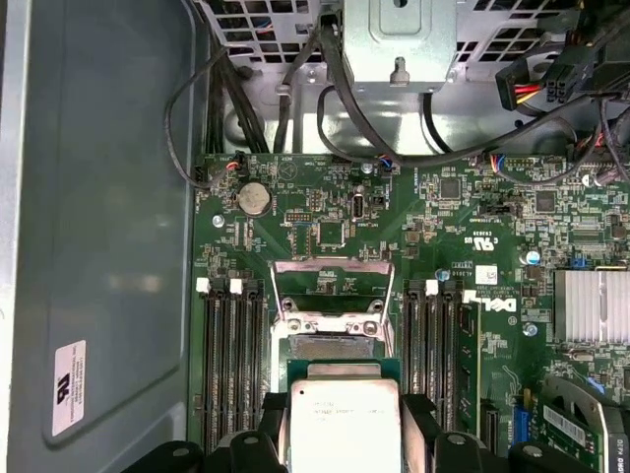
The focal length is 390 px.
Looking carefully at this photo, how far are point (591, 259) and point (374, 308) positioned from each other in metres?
0.135

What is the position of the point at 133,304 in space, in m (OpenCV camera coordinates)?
(-0.087, 0.030, 0.185)

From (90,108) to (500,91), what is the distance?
0.657ft

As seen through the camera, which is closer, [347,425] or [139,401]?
[347,425]

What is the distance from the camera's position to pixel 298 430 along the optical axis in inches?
5.73

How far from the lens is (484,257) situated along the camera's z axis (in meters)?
0.240

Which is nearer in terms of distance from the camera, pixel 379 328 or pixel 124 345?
pixel 124 345

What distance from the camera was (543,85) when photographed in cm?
16.2

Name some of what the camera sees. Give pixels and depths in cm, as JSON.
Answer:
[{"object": "clamped cpu", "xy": [344, 423], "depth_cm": 14.5}, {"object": "motherboard", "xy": [326, 197], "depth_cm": 24.8}, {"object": "thin metal cpu cover", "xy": [333, 265], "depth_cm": 23.9}]

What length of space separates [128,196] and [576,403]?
234 mm

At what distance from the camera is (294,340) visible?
0.788 ft

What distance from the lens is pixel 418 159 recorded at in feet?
0.771

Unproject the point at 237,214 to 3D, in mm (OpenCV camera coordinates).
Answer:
(-50, -18, 251)

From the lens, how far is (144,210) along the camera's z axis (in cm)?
19.4

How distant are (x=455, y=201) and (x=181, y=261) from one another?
174 millimetres

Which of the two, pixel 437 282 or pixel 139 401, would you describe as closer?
pixel 139 401

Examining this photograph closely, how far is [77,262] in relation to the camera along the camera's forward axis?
0.472 feet

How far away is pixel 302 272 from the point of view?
0.808ft
